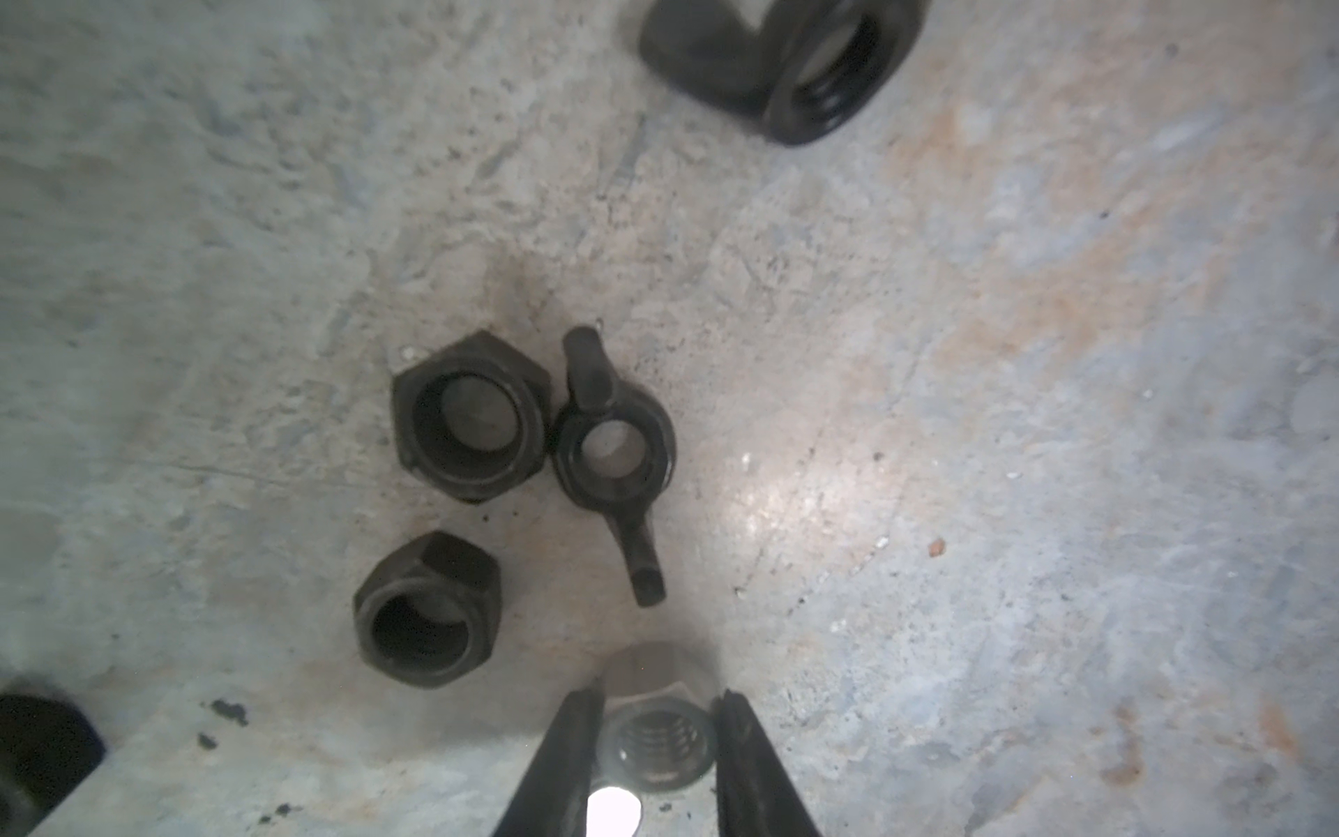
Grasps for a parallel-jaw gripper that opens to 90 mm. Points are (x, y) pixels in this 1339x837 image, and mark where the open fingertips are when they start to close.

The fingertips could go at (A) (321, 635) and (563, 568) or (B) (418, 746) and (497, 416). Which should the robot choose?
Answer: A

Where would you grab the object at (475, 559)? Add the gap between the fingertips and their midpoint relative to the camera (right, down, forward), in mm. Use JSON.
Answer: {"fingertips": [[301, 541], [556, 642]], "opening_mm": 46, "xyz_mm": [-37, 25, 83]}

